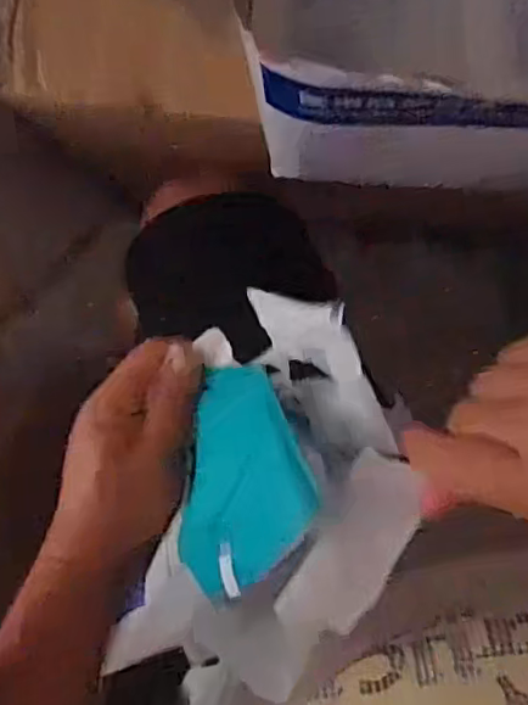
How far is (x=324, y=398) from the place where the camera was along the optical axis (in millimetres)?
306

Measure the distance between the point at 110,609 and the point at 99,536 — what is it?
0.101 feet

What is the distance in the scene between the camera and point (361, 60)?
0.966 ft

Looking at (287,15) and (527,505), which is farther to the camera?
(287,15)

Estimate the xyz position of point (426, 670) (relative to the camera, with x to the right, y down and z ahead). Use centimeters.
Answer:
(5.9, 10.8, 26.8)

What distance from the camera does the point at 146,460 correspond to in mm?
353

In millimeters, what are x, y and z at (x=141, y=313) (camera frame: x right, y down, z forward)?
(-89, -34, 528)

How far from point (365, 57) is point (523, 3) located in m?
0.079

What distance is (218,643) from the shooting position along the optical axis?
312 millimetres

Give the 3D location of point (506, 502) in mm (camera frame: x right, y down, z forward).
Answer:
(85, 49, 252)

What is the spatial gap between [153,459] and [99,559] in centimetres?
4.8

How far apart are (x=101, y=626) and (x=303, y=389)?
13.6 cm

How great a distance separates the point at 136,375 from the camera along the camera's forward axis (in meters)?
0.351

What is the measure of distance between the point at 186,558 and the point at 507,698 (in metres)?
0.143

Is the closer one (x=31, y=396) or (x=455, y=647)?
(x=455, y=647)

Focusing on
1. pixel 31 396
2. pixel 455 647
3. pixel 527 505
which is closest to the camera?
pixel 527 505

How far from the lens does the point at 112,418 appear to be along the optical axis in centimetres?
34.8

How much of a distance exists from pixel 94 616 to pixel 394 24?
11.55 inches

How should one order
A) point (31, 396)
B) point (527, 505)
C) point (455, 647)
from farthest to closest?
1. point (31, 396)
2. point (455, 647)
3. point (527, 505)

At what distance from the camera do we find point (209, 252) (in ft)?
1.695

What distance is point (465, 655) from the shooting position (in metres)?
0.267

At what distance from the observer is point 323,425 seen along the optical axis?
30.9 cm
